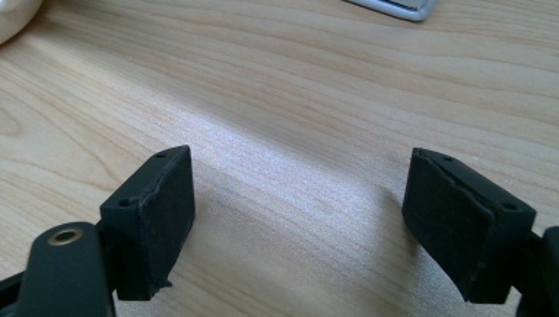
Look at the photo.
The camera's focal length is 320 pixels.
Estimate the distance that separates the point at (92, 170) and the point at (498, 189). I need it in inches. Answer in JSON.
=> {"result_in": 4.7}
The point at (498, 189) is how far from the camera, in inches? Answer in JSON.
=> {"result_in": 2.7}
What is the true 3D distance from the point at (475, 119) to the point at (94, 135), in inches? Answer in JSON.
=> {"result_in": 5.7}
